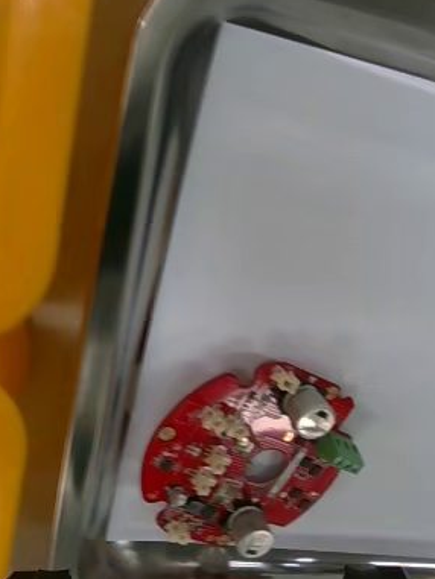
**How far is the spot at <90, 76> away from the spot at <125, 567>?
(A) 86.5 cm (B) 181.4 cm (C) 19.7 cm (D) 41.2 cm**
C

**Camera-to-spot at <257, 227> range?
(A) 22.1 cm (B) 15.6 cm (C) 31.3 cm**
A

**how far between the spot at <256, 471> and the spot at <377, 286>
(A) 18.2 cm (B) 9.3 cm (C) 70.0 cm (D) 35.7 cm**
B

**I want to know how far the spot at <125, 567> is from the camera.
(A) 25.2 cm (B) 52.1 cm (C) 107.9 cm (D) 12.1 cm**
A

**I'd like the distance from the camera to the spot at <245, 128>.
(A) 11.0 cm (B) 73.4 cm (C) 20.7 cm (D) 39.0 cm**
C

**Quick sanity check: the spot at <90, 76> more than 10 cm out from the camera?
(A) Yes (B) No**
A

**Would you say the spot at <377, 286> sits under 40 cm away from the camera?
(A) No (B) Yes**
B

